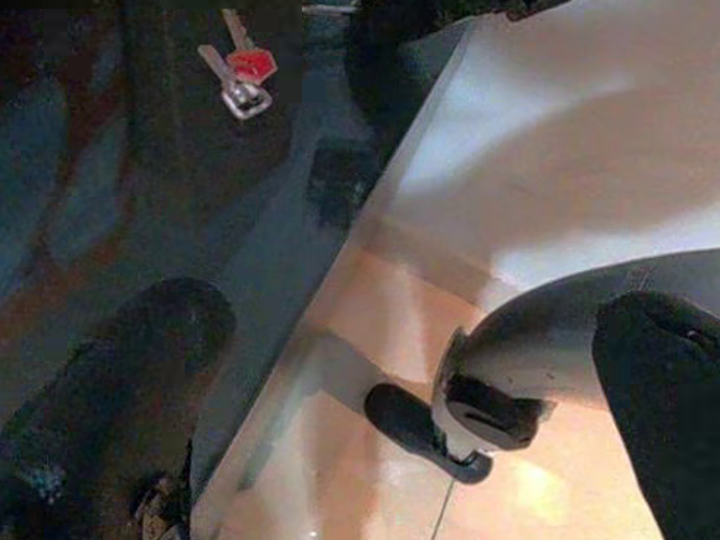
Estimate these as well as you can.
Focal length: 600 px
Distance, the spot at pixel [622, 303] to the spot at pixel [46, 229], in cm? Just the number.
20.5
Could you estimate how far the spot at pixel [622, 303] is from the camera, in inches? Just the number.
3.8
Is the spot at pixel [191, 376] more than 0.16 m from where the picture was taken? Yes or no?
no
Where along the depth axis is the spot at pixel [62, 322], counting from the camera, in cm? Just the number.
21.1
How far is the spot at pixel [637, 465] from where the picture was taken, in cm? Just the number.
8.6
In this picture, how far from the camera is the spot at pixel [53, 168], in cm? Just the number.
23.2
